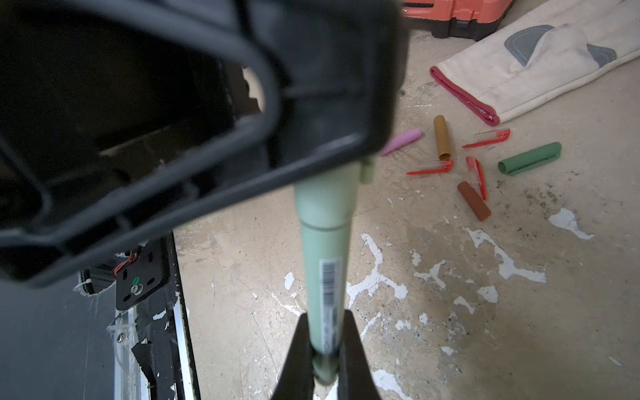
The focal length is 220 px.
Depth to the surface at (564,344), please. The surface at (564,344) sits about 0.170 m away.
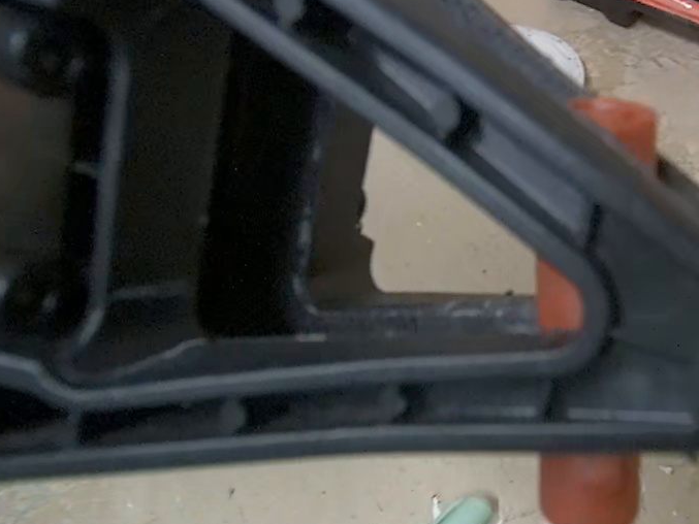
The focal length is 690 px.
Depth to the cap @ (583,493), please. The cap @ (583,493) sits about 0.071 m away.
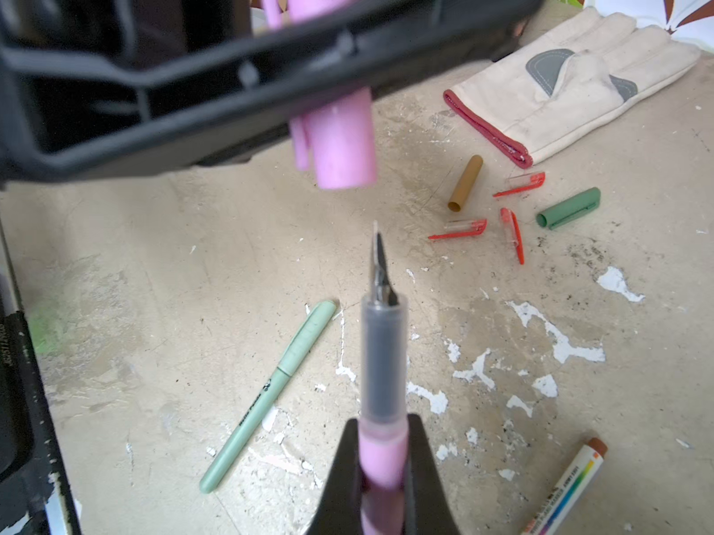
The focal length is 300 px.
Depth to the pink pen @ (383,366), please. The pink pen @ (383,366) sits about 0.064 m away.
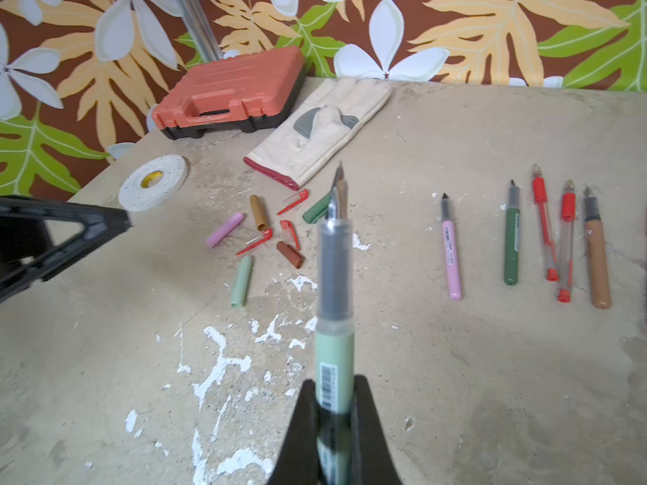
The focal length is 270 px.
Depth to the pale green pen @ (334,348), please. The pale green pen @ (334,348) sits about 0.078 m away.
